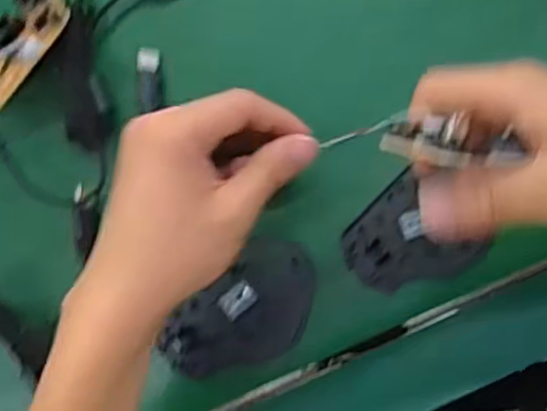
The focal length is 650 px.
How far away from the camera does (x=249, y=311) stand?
439 mm

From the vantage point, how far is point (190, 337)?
446mm

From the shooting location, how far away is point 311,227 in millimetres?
438

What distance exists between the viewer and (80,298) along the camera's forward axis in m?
0.34

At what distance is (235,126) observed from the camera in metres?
0.34

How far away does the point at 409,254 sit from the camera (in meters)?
0.42

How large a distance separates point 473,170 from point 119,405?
0.21 metres

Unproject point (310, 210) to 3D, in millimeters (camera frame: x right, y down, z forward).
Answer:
(26, 4, 439)

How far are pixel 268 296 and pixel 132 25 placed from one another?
217 mm

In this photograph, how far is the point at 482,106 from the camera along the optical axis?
28.4 centimetres

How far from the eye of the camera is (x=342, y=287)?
1.409ft

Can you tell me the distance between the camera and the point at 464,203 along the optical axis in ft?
0.86

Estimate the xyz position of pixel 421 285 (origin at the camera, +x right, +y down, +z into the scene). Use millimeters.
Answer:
(98, 53, 418)

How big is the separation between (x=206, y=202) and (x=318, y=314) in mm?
140

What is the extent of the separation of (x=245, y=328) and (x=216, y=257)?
0.12 metres

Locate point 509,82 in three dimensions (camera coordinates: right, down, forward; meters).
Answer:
(0.103, -0.054, 0.276)
